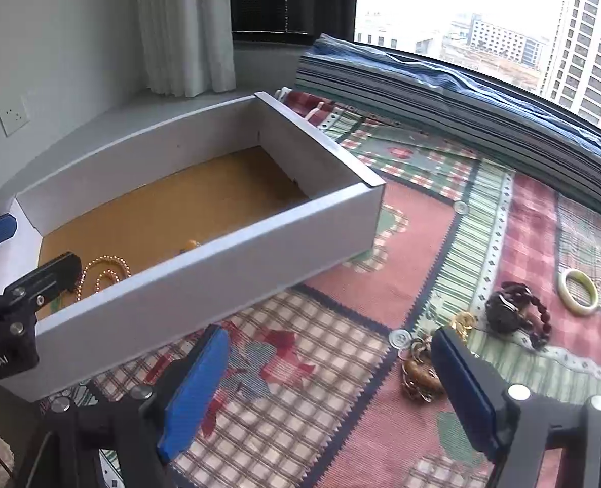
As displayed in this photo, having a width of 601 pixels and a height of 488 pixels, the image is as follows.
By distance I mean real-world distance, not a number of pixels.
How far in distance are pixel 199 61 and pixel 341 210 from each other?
2.369ft

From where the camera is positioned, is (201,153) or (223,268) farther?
(201,153)

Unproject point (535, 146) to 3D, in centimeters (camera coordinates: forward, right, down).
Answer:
(44.8, 44.5, -18.9)

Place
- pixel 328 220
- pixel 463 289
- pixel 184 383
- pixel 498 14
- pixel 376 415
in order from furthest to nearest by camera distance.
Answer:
pixel 498 14 > pixel 463 289 > pixel 328 220 > pixel 376 415 > pixel 184 383

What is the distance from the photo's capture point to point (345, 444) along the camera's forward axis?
0.229 metres

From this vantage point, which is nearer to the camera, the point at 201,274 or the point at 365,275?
the point at 201,274

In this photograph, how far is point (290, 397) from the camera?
0.261 metres

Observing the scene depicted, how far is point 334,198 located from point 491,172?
1.212 feet

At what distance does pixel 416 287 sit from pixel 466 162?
307 mm

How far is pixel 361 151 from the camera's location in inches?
20.93

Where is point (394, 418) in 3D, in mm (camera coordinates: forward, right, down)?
(241, 82, 160)

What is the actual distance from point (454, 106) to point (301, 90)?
0.359 metres

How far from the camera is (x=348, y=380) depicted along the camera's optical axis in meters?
0.270

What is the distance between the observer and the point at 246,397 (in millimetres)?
261

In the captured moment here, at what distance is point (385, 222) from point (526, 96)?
1.589 ft

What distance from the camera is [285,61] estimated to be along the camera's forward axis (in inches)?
27.35

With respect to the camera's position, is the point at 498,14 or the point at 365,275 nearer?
the point at 365,275

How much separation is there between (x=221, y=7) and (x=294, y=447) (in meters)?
0.913

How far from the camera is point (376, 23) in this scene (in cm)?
63.8

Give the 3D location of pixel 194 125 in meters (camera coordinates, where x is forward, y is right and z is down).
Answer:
(0.466, -0.177, -0.193)

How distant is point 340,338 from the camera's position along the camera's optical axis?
301mm

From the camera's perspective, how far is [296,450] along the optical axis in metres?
0.227

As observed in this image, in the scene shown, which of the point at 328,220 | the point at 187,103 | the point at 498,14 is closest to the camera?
the point at 328,220
